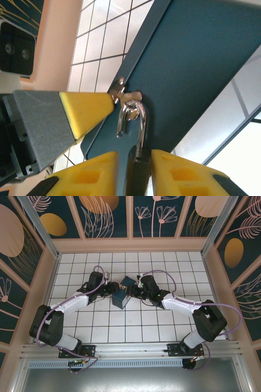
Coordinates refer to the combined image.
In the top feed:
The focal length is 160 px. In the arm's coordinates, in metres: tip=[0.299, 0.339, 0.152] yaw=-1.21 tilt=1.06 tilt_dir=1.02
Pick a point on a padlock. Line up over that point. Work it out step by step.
Padlock: pixel (137, 173)
Going straight down, the gripper lands at: (224, 152)
Gap right in the picture ≈ 0.014 m, ignoring height (the point only appears left of the landing spot because of the viewpoint)
Gap up in the picture ≈ -0.006 m
Picture right, in the arm's axes = (cos(yaw), sin(yaw)) = (cos(-1.21), sin(-1.21)) = (0.353, -0.936)
Picture up, in the arm's axes = (-sin(yaw), cos(yaw)) = (0.936, 0.353)
Move = gap right × picture right + gap up × picture up = 0.014 × (0.353, -0.936) + (-0.006) × (0.936, 0.353) = (-0.001, -0.015) m
Target = tip + move = (0.299, 0.339) + (-0.001, -0.015) = (0.298, 0.324) m
Length of the move = √((-0.001)² + (-0.015)²) = 0.015 m
Lined up before the move (within 0.02 m)? 0.015 < 0.02, so yes
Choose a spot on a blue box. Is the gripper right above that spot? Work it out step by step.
Blue box: pixel (191, 61)
Going straight down, the gripper lands at: (224, 152)
Gap right in the picture ≈ 0.036 m, ignoring height (the point only appears left of the landing spot because of the viewpoint)
Gap up in the picture ≈ 0.052 m
Picture right, in the arm's axes = (cos(yaw), sin(yaw)) = (cos(-1.21), sin(-1.21)) = (0.353, -0.936)
Picture up, in the arm's axes = (-sin(yaw), cos(yaw)) = (0.936, 0.353)
Move = gap right × picture right + gap up × picture up = 0.036 × (0.353, -0.936) + 0.052 × (0.936, 0.353) = (0.061, -0.015) m
Target = tip + move = (0.299, 0.339) + (0.061, -0.015) = (0.360, 0.324) m
Length of the move = √(0.061² + (-0.015)²) = 0.063 m
Lined up (within 0.02 m)? 0.063 ≥ 0.02, so no
